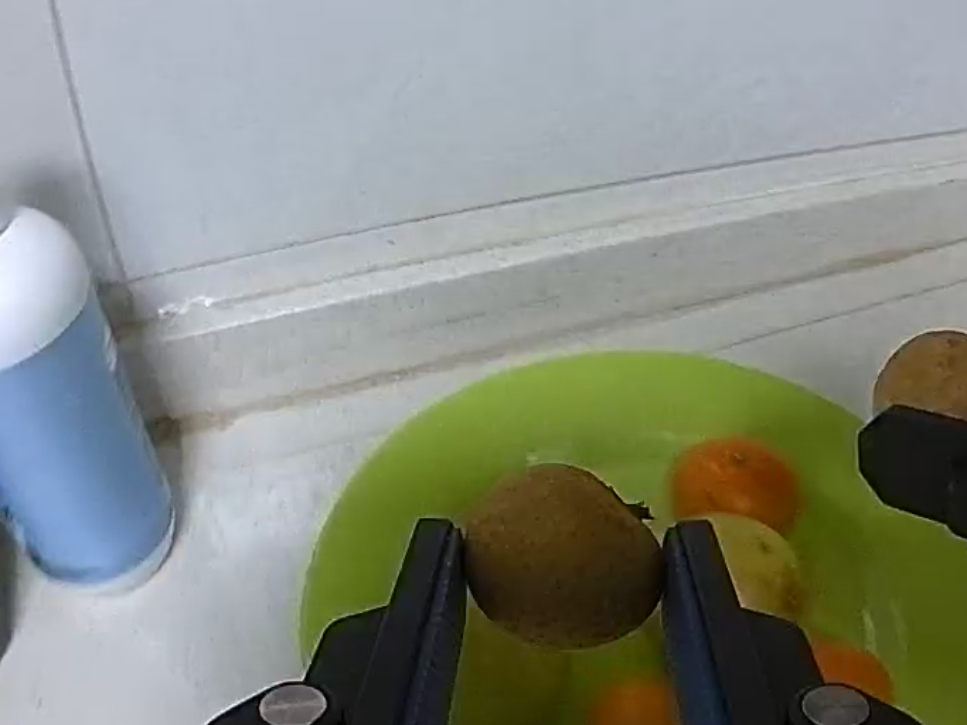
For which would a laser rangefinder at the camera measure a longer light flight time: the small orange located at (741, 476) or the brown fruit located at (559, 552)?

the small orange

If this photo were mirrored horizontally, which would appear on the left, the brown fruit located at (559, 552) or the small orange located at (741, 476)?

the small orange

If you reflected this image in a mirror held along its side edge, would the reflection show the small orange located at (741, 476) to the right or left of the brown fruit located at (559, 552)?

left

